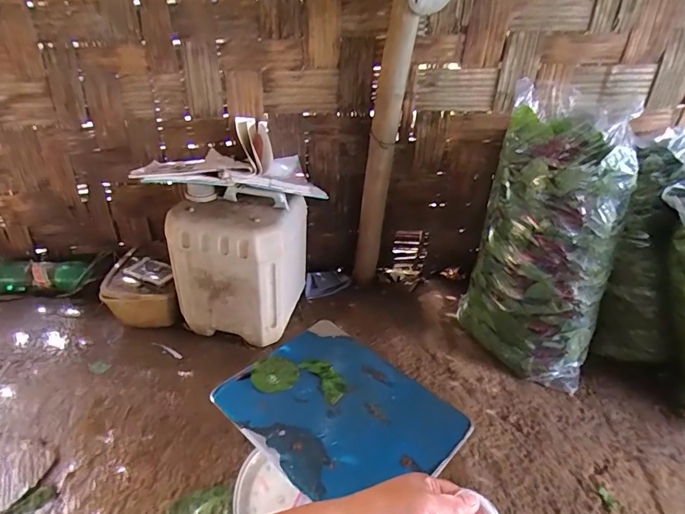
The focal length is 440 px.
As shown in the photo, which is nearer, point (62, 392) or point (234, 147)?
point (62, 392)

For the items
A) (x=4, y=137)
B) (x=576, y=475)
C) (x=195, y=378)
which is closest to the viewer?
(x=576, y=475)

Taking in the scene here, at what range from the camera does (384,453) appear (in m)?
0.554

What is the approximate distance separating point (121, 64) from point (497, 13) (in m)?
0.820

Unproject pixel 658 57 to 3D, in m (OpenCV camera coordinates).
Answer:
(0.727, -0.459, 1.001)

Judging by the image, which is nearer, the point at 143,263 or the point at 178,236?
the point at 178,236

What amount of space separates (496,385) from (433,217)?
48.1cm

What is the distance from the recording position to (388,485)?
15.23 inches

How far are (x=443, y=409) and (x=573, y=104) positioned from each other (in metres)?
0.799

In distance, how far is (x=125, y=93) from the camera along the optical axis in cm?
101.6

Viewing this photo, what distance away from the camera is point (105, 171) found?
1.116m

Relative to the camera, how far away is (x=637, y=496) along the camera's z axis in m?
0.828

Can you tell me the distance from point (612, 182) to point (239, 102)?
0.827m

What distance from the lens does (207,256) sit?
3.030ft

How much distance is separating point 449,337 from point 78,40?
3.846ft

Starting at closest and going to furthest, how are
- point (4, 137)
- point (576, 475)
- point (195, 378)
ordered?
point (576, 475), point (195, 378), point (4, 137)

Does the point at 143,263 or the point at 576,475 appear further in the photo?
the point at 143,263

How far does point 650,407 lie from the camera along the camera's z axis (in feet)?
3.353

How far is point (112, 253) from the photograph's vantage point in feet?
4.077

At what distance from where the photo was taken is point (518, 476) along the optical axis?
842 mm

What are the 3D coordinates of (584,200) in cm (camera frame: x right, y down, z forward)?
(47.2, -11.0, 85.1)

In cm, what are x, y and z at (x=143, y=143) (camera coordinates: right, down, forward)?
(-50.0, -28.4, 109.6)

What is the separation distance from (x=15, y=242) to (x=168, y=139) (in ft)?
1.795
